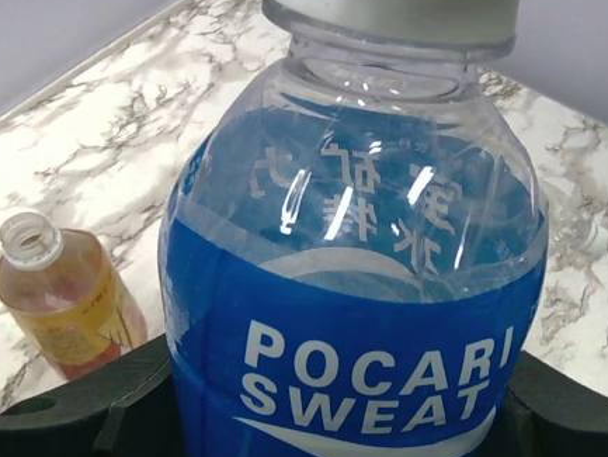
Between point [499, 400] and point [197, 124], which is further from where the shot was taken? Point [197, 124] is farther.
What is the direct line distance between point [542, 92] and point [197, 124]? Close to 18.4 inches.
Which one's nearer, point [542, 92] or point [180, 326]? Point [180, 326], it seems.
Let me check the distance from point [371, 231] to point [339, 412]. Somewhere around 0.9 inches.
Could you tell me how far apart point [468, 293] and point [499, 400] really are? Looks like 0.9 inches.
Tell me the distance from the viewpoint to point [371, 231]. 2.5 inches or so.
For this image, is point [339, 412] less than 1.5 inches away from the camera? no
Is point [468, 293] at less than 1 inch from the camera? no
